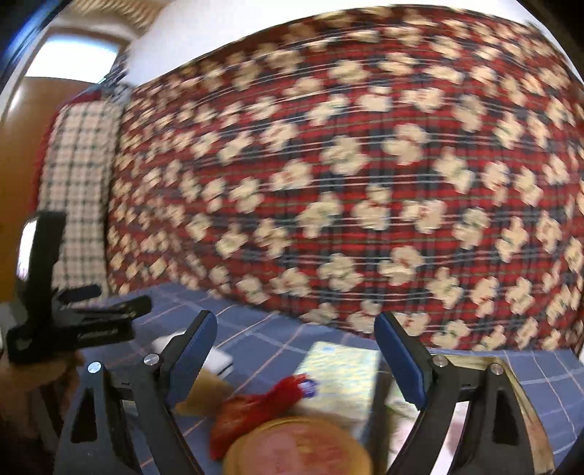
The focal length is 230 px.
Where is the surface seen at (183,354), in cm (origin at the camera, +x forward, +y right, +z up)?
(7.5, -4.4, -4.1)

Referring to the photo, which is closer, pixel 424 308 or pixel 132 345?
pixel 132 345

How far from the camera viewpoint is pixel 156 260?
26.46 inches

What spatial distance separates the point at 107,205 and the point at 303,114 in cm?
92.6

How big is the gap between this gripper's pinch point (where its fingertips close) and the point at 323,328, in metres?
0.323

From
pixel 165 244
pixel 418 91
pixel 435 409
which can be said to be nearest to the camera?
pixel 435 409

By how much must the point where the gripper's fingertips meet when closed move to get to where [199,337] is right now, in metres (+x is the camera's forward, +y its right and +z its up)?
(-0.039, -0.044, -0.002)

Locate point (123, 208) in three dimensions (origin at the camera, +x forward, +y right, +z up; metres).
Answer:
(0.708, -0.701, 0.175)

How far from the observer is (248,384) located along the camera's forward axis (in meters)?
0.263

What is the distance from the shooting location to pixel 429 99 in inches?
10.58

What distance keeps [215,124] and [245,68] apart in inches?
6.41

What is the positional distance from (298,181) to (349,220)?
115mm

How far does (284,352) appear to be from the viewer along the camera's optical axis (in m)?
0.348

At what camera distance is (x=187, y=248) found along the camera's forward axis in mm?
553

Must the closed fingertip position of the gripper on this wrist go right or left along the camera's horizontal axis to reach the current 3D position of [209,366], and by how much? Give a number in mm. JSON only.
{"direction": "left", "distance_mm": 111}

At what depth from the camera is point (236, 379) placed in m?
0.271

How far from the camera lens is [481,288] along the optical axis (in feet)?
0.992

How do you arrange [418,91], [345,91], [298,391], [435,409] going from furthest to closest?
[345,91], [418,91], [298,391], [435,409]

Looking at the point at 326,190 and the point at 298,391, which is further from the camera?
the point at 326,190

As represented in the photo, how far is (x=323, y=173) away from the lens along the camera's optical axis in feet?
1.212

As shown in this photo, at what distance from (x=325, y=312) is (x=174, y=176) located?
519 mm

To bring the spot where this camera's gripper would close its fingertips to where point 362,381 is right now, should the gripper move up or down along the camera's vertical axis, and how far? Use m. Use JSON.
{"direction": "down", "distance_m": 0.107}

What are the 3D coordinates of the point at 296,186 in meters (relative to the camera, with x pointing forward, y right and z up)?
(0.392, 0.004, 0.118)

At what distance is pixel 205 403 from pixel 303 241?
1.013 ft

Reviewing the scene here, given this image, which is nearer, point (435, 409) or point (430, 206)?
point (435, 409)

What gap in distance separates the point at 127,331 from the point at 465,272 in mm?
476

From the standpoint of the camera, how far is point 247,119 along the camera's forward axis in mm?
434
